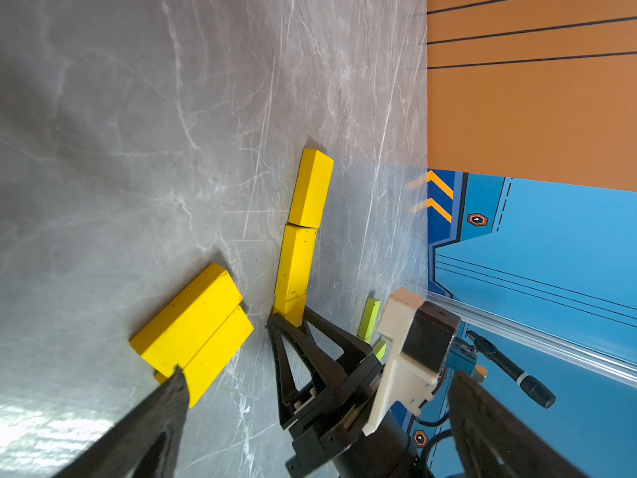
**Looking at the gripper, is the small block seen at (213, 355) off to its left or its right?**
Left.

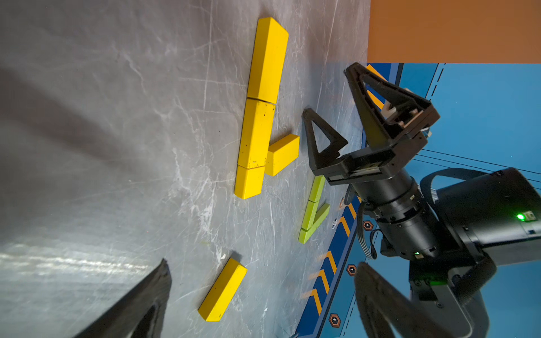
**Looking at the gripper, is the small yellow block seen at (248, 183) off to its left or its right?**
Left.

